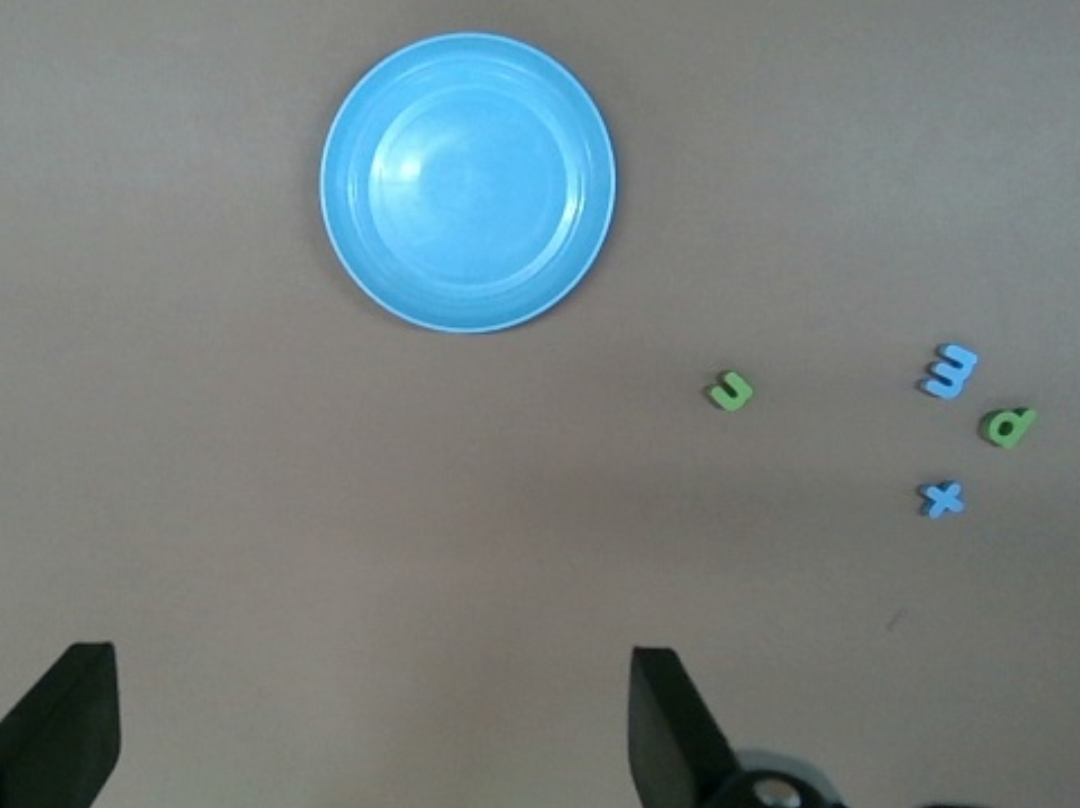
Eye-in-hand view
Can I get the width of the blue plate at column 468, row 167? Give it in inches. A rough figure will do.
8
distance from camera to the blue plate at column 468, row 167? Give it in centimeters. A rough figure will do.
60
